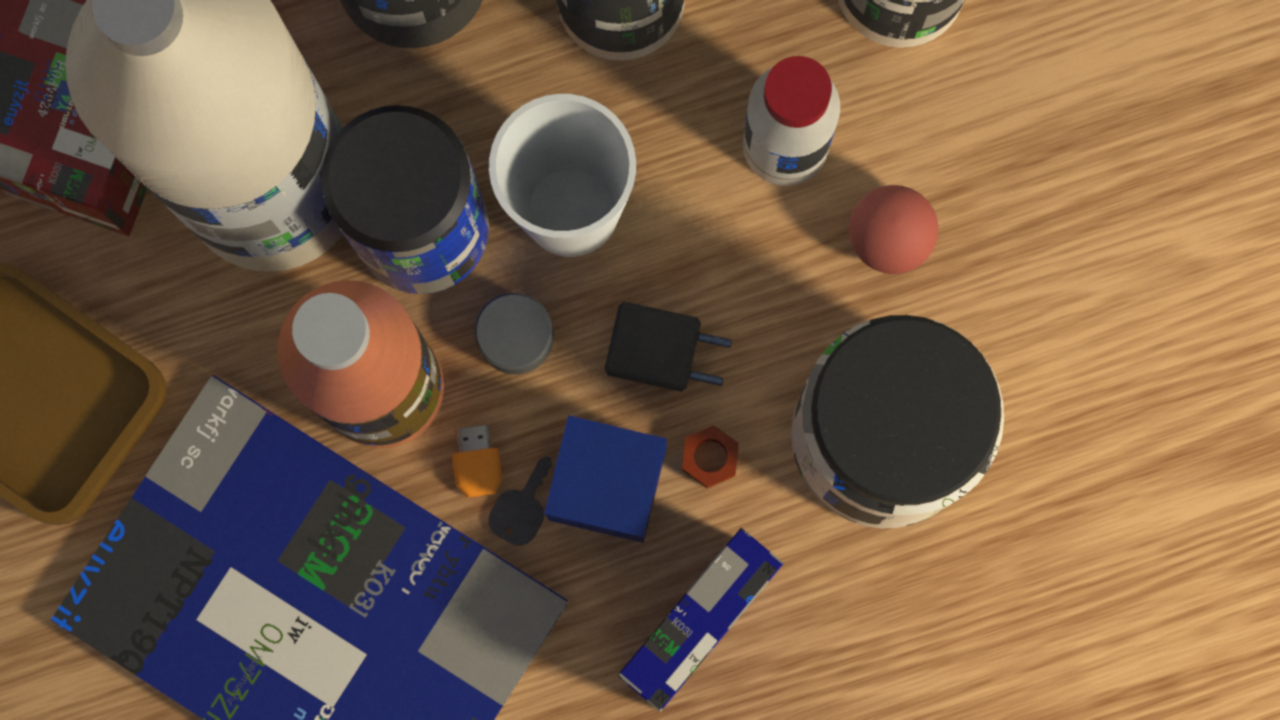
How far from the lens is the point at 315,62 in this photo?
1.19 metres

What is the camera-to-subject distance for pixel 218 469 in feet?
3.78

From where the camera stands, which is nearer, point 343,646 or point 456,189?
point 456,189

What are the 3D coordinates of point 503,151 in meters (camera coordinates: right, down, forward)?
(-0.062, -0.094, 1.090)

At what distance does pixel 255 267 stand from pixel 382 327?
174 millimetres

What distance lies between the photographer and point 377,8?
1.12m

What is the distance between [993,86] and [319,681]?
0.44 metres

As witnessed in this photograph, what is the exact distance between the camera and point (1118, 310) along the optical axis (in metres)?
1.17

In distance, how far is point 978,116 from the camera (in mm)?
1183

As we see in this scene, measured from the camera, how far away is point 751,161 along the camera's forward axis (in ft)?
3.83

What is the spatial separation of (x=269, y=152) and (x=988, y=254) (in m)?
0.38

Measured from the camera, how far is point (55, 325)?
1170 millimetres

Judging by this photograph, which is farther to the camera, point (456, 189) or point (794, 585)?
point (794, 585)

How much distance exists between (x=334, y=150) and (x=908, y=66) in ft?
0.99

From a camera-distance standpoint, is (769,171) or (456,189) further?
(769,171)

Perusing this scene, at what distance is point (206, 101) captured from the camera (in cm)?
92.1

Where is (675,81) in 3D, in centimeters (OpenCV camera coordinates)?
(1.8, -13.7, 118.7)
